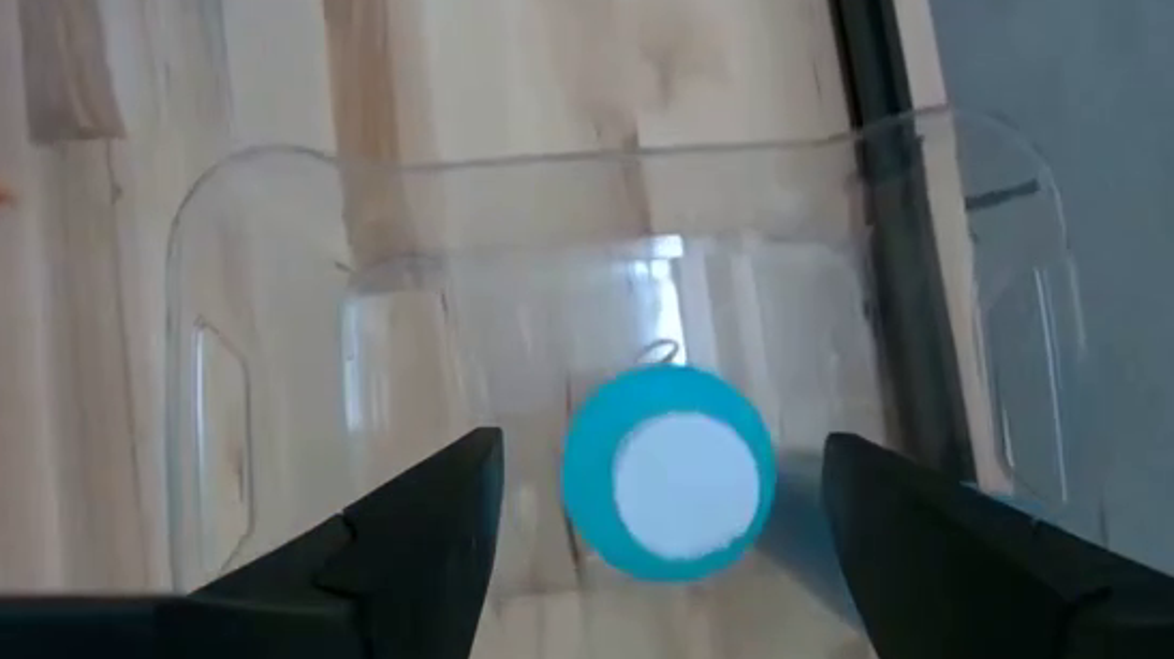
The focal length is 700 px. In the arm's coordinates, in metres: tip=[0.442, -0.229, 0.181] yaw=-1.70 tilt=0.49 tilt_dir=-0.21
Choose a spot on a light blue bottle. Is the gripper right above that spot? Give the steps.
Light blue bottle: at (668, 473)
Where the gripper would land: (645, 453)
Gap right in the picture: about 0.004 m
Gap up in the picture: about -0.003 m
Picture right, in the arm's axes = (cos(yaw), sin(yaw)) = (cos(-1.70), sin(-1.70)) = (-0.129, -0.992)
Picture up, in the arm's axes = (-sin(yaw), cos(yaw)) = (0.992, -0.129)
Move = gap right * picture right + gap up * picture up = 0.004 * (-0.129, -0.992) + (-0.003) * (0.992, -0.129) = (-0.003, -0.004) m
Target = tip + move = (0.442, -0.229) + (-0.003, -0.004) = (0.439, -0.233) m
Length of the move = sqrt((-0.003)^2 + (-0.004)^2) = 0.005 m
Lined up (within 0.02 m)? 0.005 < 0.02, so yes
